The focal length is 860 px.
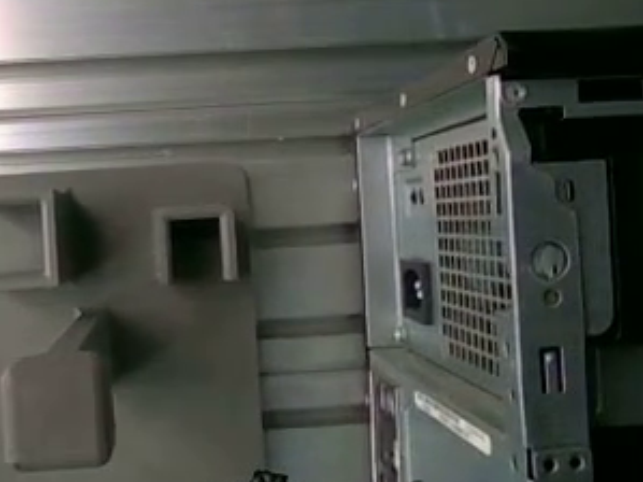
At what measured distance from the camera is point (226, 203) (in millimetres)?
369

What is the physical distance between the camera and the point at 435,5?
38.8cm

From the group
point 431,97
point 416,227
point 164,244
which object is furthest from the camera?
point 416,227

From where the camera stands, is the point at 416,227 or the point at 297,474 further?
the point at 297,474

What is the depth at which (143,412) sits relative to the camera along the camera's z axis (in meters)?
0.36

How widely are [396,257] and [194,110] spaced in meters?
0.11

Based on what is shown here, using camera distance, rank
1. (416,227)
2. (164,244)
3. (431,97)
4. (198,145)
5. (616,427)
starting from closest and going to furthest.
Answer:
1. (616,427)
2. (431,97)
3. (164,244)
4. (416,227)
5. (198,145)

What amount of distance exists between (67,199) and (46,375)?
13.8 centimetres

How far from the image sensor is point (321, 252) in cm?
38.1

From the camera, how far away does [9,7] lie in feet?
1.16

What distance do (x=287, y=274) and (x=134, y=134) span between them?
91mm

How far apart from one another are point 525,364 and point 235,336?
0.573 ft

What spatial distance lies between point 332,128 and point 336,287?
7.0cm

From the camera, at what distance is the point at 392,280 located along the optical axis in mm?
373

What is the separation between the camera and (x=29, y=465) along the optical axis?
0.726 feet

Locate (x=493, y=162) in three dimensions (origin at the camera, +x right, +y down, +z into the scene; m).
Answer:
(0.043, -0.020, 0.224)

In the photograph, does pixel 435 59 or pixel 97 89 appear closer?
pixel 97 89

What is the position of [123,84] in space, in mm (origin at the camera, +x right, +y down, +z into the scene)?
(-86, -68, 364)

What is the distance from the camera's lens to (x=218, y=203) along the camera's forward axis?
0.37 m

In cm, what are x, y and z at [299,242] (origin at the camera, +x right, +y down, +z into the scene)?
(-1.0, 0.0, 38.0)

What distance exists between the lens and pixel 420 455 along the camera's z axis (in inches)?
12.21

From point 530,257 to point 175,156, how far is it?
0.636ft

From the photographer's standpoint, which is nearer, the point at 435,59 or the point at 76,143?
the point at 76,143
